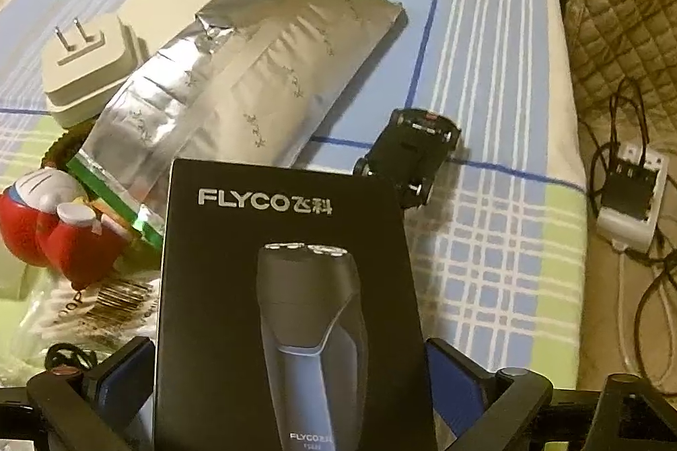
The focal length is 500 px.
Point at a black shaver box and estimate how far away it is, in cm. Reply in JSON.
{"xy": [291, 365], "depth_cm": 11.4}
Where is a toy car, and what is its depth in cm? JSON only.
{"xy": [414, 144], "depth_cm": 20.7}
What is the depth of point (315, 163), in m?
0.232
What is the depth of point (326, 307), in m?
0.123
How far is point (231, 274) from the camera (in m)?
0.127
